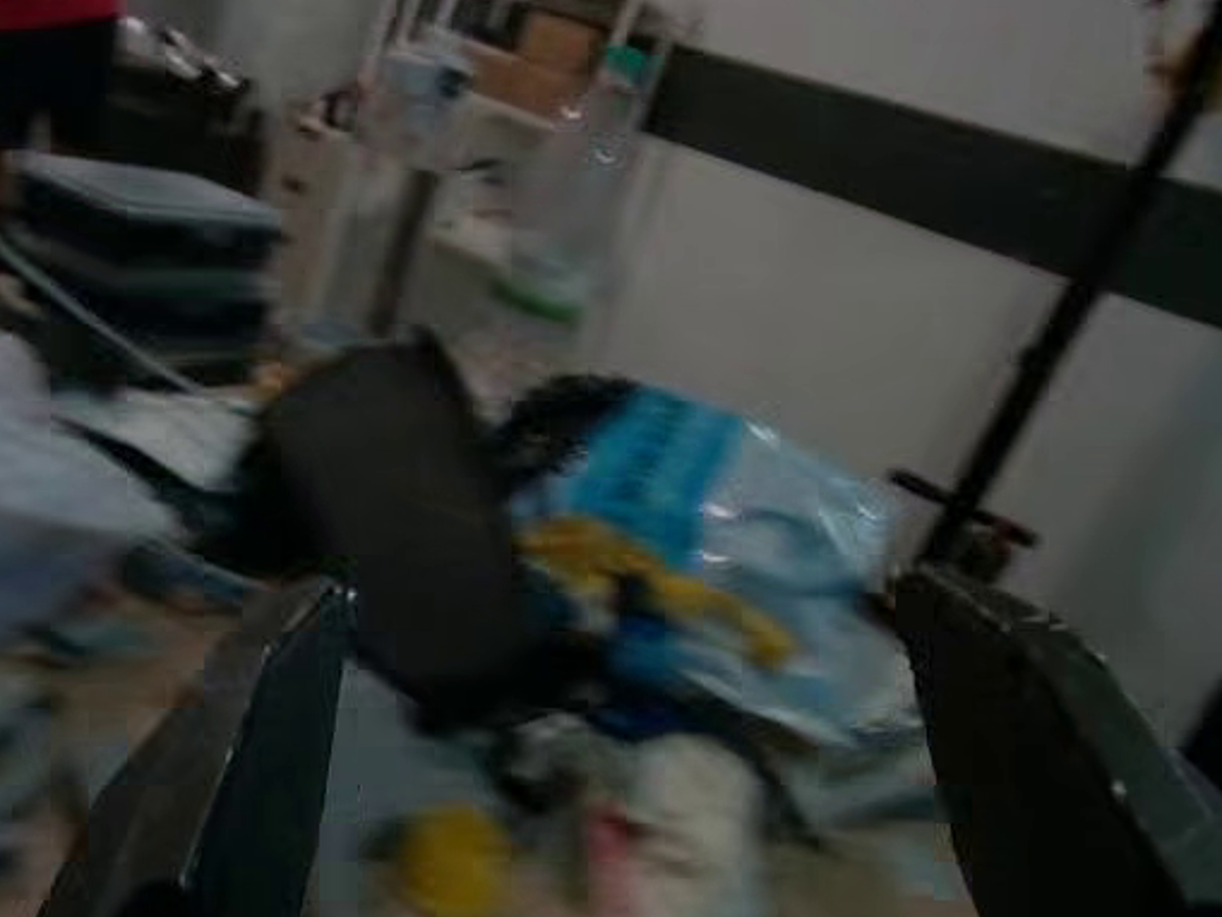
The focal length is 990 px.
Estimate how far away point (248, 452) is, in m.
0.43
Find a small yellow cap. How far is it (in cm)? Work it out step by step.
Location: (404, 860)
Edges: (396, 849), (503, 874)
Span in the image = √((503 − 396)² + (874 − 849)²) = 110 px
Actual span ≈ 3.4 cm
Depth = focal length × actual span / span in the image = 990 × 3.4 / 110 = 30.6 cm
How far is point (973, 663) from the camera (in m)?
0.09
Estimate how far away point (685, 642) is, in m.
0.37
